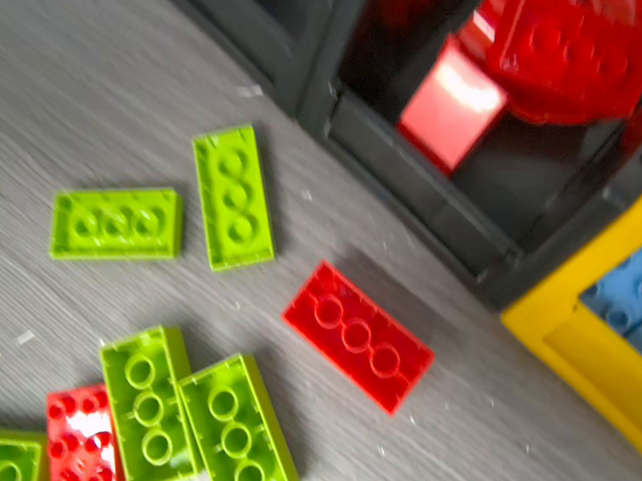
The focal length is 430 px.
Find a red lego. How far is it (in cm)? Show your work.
Pixel: (456, 104)
Endpoints: (421, 83), (483, 136)
Apparent size = √((483 − 421)² + (136 − 83)²) = 82 px
Actual size ≈ 3.3 cm
Distance = focal length × actual size / apparent size = 430 × 3.3 / 82 = 17.3 cm
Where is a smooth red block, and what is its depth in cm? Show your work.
Pixel: (365, 343)
Endpoints: (301, 289), (414, 385)
Apparent size = √((414 − 301)² + (385 − 289)²) = 148 px
Actual size ≈ 6.4 cm
Distance = focal length × actual size / apparent size = 430 × 6.4 / 148 = 18.6 cm
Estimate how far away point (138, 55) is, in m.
0.245
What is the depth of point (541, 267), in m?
0.159
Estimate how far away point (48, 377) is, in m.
0.225
